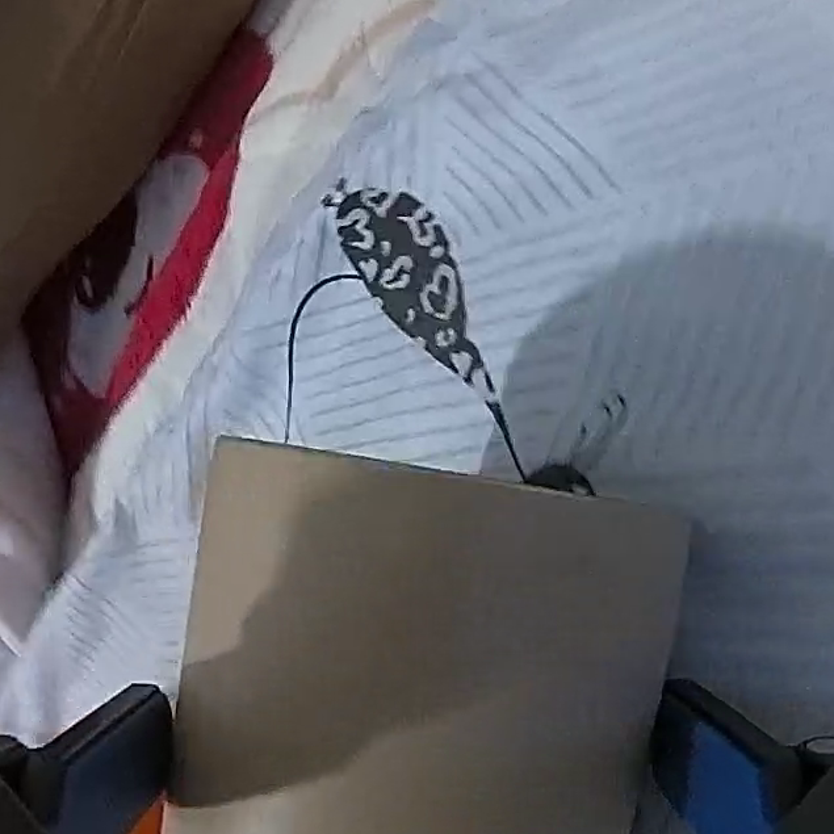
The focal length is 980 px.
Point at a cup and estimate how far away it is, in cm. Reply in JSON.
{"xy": [424, 711], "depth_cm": 10.7}
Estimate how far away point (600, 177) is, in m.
0.181
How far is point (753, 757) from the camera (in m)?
0.099
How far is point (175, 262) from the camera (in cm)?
32.4
